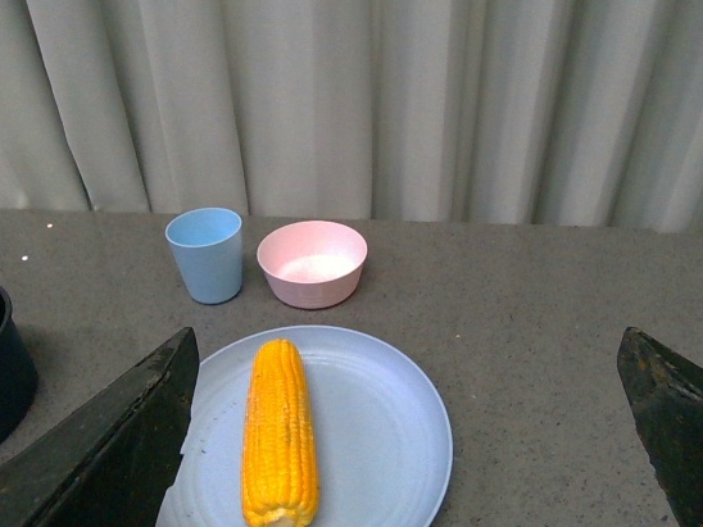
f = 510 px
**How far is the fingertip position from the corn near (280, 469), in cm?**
27.2

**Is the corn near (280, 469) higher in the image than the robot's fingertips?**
no

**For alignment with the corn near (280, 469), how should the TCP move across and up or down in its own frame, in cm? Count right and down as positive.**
-5.7, 23.2

